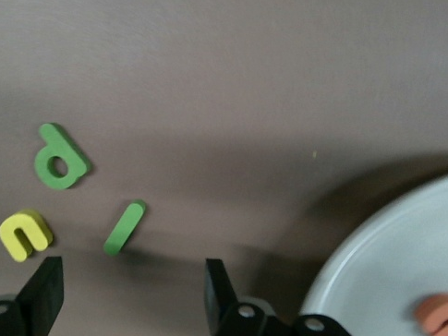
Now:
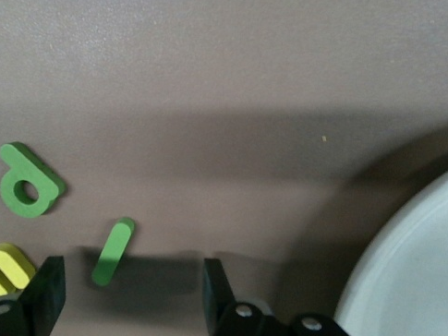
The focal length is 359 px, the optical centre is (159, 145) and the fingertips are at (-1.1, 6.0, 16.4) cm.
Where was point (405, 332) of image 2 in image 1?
[362, 323]
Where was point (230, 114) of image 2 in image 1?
[241, 125]
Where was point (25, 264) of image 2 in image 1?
[45, 230]
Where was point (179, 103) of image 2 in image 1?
[200, 110]
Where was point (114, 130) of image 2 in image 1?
[139, 123]
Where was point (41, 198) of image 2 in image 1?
[69, 173]
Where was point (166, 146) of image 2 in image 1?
[183, 143]
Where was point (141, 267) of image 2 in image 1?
[147, 245]
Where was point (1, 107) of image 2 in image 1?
[44, 91]
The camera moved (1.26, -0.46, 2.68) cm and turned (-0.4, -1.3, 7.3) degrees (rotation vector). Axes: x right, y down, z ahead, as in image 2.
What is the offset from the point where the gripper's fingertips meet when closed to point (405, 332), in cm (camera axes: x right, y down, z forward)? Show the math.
In image 1: (362, 323)
Lens distortion: small
Corrected for the turn = (362, 323) rotated by (0.4, 1.3, -7.3) degrees = (393, 294)
Shift in y = 294 - 332 = -38 px
Pixels from centre = 294 - 145 = 149 px
Depth = (focal length × move down - pixels from centre × move ahead) / shift = (359 × (-0.46) - 149 × 2.68) / (-38) = (-165.14 - 399.32) / (-38) = -564.46 / (-38) = 14.9 cm
Right of the camera ≈ 10.4 cm
Down from the camera ≈ 7.9 cm
From the fingertips = (right, down, depth) - fingertips = (10.4, 7.9, 14.9) - (-1.1, 6.0, 16.4) = (11.5, 1.9, -1.5) cm
Between the fingers? no
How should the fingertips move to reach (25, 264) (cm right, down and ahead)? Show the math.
In image 1: (45, 230)
Lens distortion: small
Corrected for the turn = (45, 230) rotated by (0.4, 1.3, -7.3) degrees = (66, 240)
Shift in x = 66 - 25 = 41 px
Pixels from centre = 66 - 159 = -93 px
Depth = (focal length × move right - pixels from centre × move ahead) / shift = (359 × 1.26 - (-93) × 2.68) / 41 = (452.34 - (-249.24)) / 41 = 701.58 / 41 = 17.1 cm
Right of the camera = (x - centre x) × depth / focal length = (25 - 159) × 17.1 / 359 = -6.4 cm
Down from the camera = (y - centre y) × depth / focal length = (264 - 145) × 17.1 / 359 = 5.7 cm
From the fingertips = (right, down, depth) - fingertips = (-6.4, 5.7, 17.1) - (-1.1, 6.0, 16.4) = (-5.3, -0.3, 0.7) cm
Between the fingers? no
